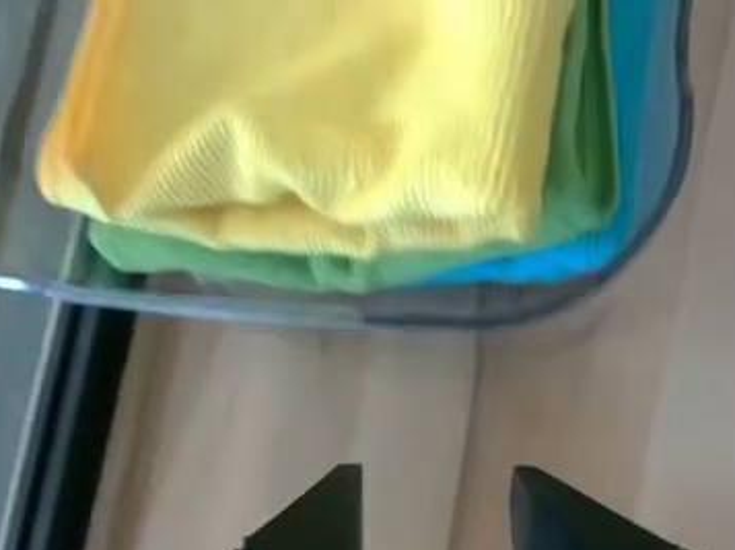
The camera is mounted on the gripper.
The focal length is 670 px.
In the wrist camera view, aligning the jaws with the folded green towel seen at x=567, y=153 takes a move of 1.2 inches to the right and 2.0 inches up.
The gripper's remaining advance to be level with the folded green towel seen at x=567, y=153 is 1.9 inches.
